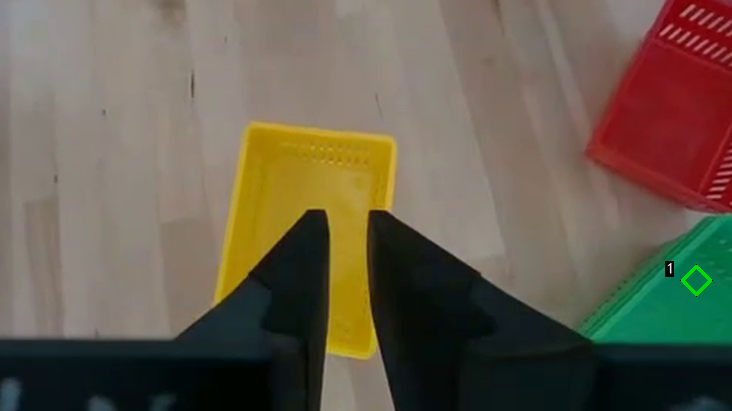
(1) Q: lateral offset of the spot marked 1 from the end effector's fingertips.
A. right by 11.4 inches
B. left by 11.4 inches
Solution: A
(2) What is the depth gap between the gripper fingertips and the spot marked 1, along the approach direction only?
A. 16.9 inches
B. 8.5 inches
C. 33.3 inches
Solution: B
